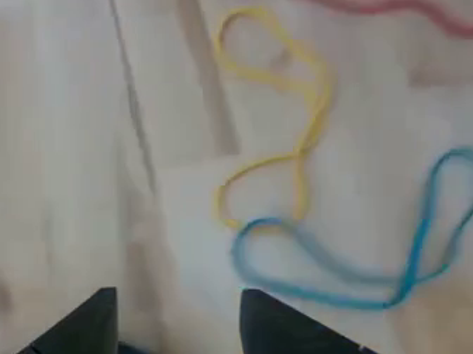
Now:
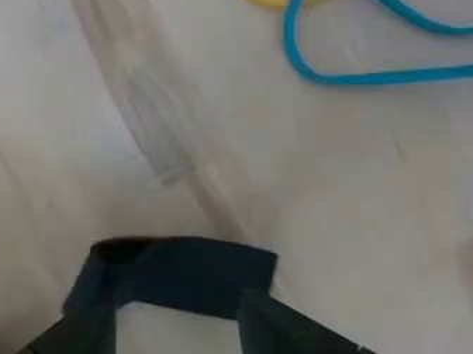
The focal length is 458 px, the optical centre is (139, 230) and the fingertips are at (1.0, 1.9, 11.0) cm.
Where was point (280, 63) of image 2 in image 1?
[228, 263]
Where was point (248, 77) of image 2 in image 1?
[207, 264]
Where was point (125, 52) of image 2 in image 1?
[137, 229]
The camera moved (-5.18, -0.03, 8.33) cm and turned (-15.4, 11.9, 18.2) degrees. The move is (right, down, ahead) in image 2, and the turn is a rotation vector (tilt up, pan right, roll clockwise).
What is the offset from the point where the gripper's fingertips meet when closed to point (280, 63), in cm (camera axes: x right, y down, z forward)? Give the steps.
Same point in image 1: (228, 263)
Lens distortion: small
Without the rotation = (228, 263) rotated by (15.4, -11.9, -18.2) degrees = (120, 126)
Disparity in x = 120 - 280 = -160 px
Pixels from centre = 120 - 139 = -19 px
Depth = (focal length * move right - pixels from centre * move ahead) / disparity = (458 * (-5.18) - (-19) * 8.33) / (-160) = (-2372.44 - (-158.27)) / (-160) = -2214.17 / (-160) = 13.8 cm
Right of the camera = (x - centre x) * depth / focal length = (280 - 139) * 13.8 / 458 = 4.2 cm
Down from the camera = (y - centre y) * depth / focal length = (63 - 230) * 13.8 / 458 = -5.0 cm
Offset = (right, down, depth) - fingertips = (4.2, -5.0, 13.8) - (1.0, 1.9, 11.0) = (3.2, -6.9, 2.8) cm
Would the fingertips close on that exact spot? no
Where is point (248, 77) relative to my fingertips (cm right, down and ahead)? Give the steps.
Same point in image 1: (207, 264)
Lens distortion: small
Without the rotation = (207, 264) rotated by (15.4, -11.9, -18.2) degrees = (100, 133)
Disparity in x = 100 - 248 = -148 px
Pixels from centre = 100 - 139 = -39 px
Depth = (focal length * move right - pixels from centre * move ahead) / disparity = (458 * (-5.18) - (-39) * 8.33) / (-148) = (-2372.44 - (-324.87)) / (-148) = -2047.57 / (-148) = 13.8 cm
Right of the camera = (x - centre x) * depth / focal length = (248 - 139) * 13.8 / 458 = 3.3 cm
Down from the camera = (y - centre y) * depth / focal length = (77 - 230) * 13.8 / 458 = -4.6 cm
Offset = (right, down, depth) - fingertips = (3.3, -4.6, 13.8) - (1.0, 1.9, 11.0) = (2.3, -6.5, 2.8) cm
Would the fingertips close on that exact spot? no
